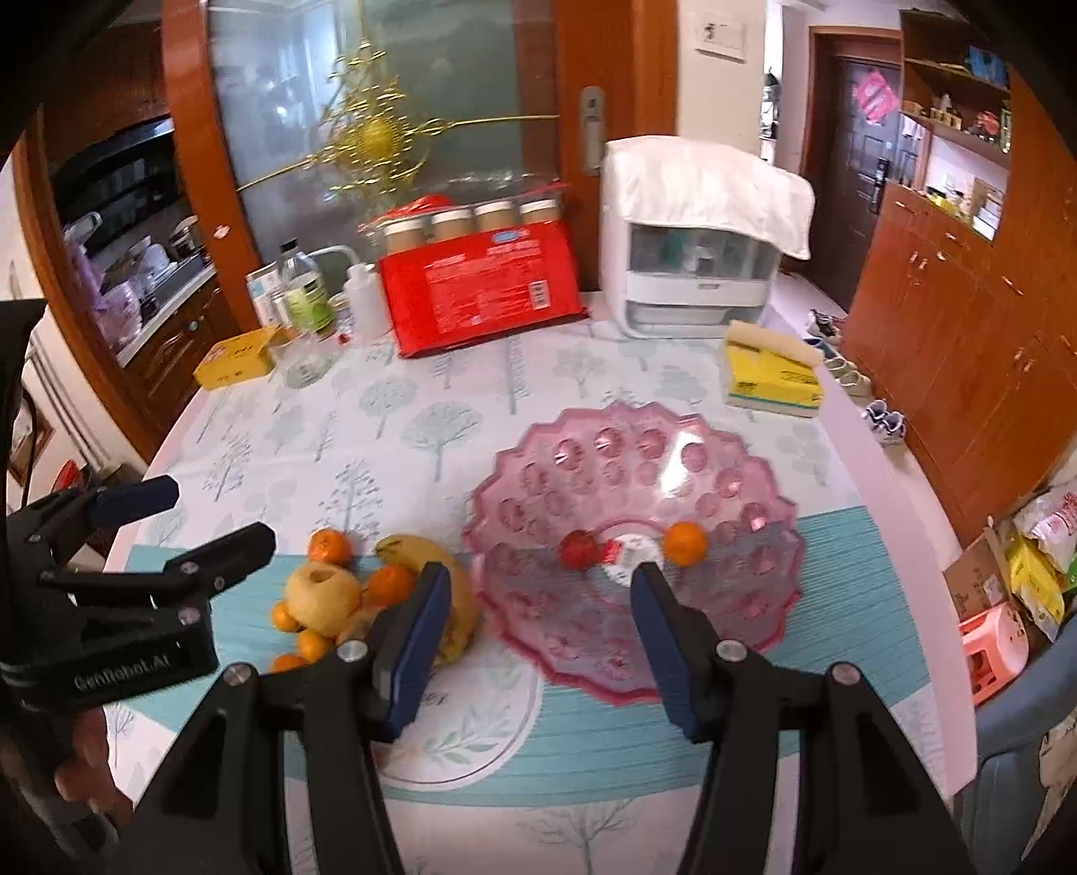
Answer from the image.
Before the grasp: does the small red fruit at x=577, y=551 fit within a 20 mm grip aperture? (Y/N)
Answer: N.
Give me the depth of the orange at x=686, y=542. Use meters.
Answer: 0.328 m.
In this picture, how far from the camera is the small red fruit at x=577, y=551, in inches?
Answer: 13.4 in.
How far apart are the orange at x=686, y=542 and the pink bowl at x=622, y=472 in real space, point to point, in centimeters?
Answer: 10.0 cm.
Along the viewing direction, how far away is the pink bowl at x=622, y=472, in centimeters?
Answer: 39.9 cm.
